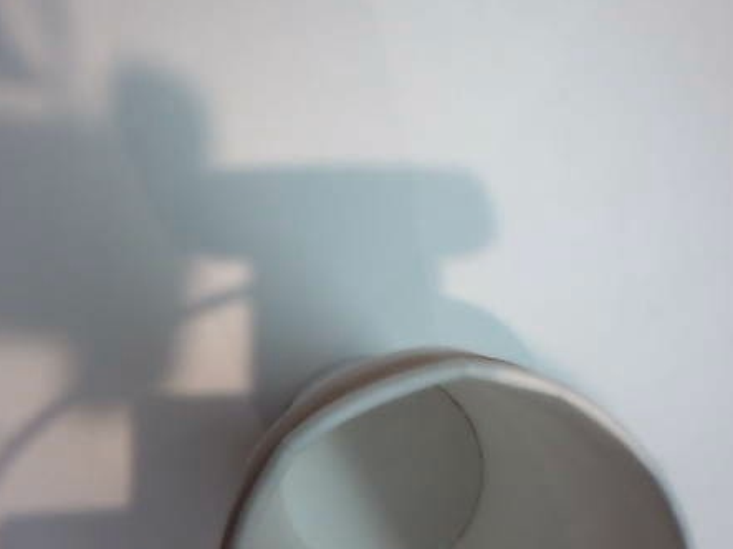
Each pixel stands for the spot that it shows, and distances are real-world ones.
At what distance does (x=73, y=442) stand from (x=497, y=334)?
12.5 cm

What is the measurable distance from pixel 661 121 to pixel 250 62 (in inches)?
4.96

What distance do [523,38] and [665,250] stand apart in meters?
0.079

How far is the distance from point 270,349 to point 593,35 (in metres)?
0.136

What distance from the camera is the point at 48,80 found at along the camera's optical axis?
20.7cm

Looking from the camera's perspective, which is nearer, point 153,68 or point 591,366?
point 153,68

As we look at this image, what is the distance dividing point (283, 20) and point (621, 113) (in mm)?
106

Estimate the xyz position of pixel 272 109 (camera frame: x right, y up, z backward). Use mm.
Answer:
(-27, 47, -216)

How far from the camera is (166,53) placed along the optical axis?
0.694 ft

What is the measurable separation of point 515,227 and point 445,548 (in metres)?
0.095

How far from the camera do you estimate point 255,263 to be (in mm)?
216

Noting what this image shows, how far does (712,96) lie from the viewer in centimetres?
23.5

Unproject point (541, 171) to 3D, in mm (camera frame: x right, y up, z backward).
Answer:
(53, 31, -228)

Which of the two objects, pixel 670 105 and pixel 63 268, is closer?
pixel 63 268

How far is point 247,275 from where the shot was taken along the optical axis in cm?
21.6

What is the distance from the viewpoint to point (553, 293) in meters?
0.229

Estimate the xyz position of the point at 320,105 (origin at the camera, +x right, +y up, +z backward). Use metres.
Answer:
(-0.013, 0.049, -0.218)

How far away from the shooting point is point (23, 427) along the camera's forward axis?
0.209 m

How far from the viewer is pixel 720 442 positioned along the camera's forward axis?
238 mm

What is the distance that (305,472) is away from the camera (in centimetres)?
20.8
